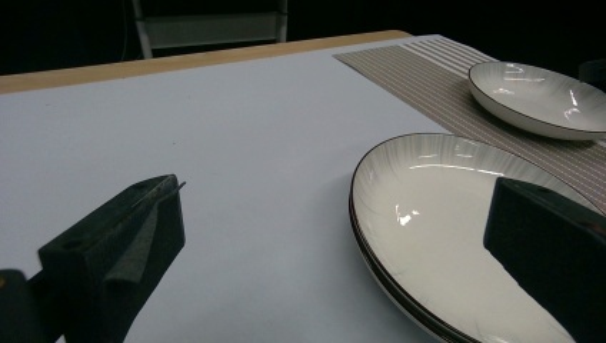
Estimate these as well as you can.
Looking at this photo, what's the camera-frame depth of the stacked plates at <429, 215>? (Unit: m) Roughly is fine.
0.24 m
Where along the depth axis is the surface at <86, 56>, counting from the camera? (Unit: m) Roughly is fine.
1.36 m
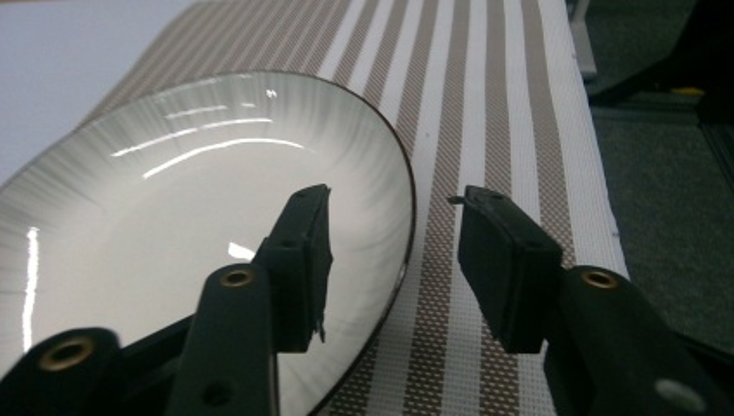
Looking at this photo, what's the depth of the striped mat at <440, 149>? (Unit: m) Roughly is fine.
0.18 m
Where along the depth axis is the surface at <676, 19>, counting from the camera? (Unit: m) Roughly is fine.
1.35 m
